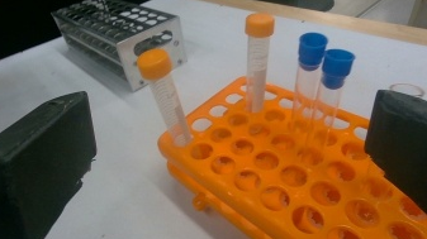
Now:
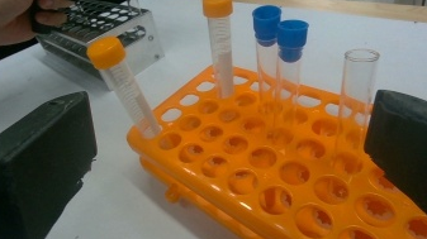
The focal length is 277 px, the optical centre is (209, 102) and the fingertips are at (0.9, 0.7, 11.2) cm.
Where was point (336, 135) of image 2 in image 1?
[366, 160]
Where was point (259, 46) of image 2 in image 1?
[300, 69]
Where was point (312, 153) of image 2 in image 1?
[337, 174]
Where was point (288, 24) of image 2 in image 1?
[334, 54]
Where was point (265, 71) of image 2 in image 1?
[302, 93]
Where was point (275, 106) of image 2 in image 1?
[308, 126]
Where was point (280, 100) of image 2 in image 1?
[313, 121]
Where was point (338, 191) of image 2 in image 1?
[364, 213]
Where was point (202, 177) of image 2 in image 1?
[233, 189]
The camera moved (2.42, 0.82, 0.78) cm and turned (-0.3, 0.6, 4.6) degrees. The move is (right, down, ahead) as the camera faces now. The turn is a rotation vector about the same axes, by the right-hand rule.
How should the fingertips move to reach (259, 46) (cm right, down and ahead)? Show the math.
Same point in image 1: (300, 69)
Lens distortion: small
Corrected for the turn = (300, 69) rotated by (0.3, -0.6, -4.6) degrees = (294, 61)
Shift in x = 294 - 259 = 35 px
Pixels from centre = 294 - 209 = 85 px
Depth = (focal length * move right - pixels from centre * move ahead) / shift = (277 * 2.42 - 85 * 0.78) / 35 = (670.34 - 66.3) / 35 = 604.04 / 35 = 17.3 cm
Right of the camera = (x - centre x) * depth / focal length = (259 - 209) * 17.3 / 277 = 3.1 cm
Down from the camera = (y - centre y) * depth / focal length = (46 - 102) * 17.3 / 277 = -3.5 cm
Offset = (right, down, depth) - fingertips = (3.1, -3.5, 17.3) - (0.9, 0.7, 11.2) = (2.2, -4.2, 6.1) cm
Would closing now pinch that exact spot? no
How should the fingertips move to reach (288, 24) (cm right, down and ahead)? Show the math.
Same point in image 1: (334, 54)
Lens distortion: small
Corrected for the turn = (334, 54) rotated by (0.3, -0.6, -4.6) degrees = (326, 43)
Shift in x = 326 - 288 = 38 px
Pixels from centre = 326 - 209 = 117 px
Depth = (focal length * move right - pixels from centre * move ahead) / shift = (277 * 2.42 - 117 * 0.78) / 38 = (670.34 - 91.26) / 38 = 579.08 / 38 = 15.2 cm
Right of the camera = (x - centre x) * depth / focal length = (288 - 209) * 15.2 / 277 = 4.3 cm
Down from the camera = (y - centre y) * depth / focal length = (24 - 102) * 15.2 / 277 = -4.3 cm
Offset = (right, down, depth) - fingertips = (4.3, -4.3, 15.2) - (0.9, 0.7, 11.2) = (3.4, -5.0, 4.0) cm
Would closing now pinch that exact spot? no
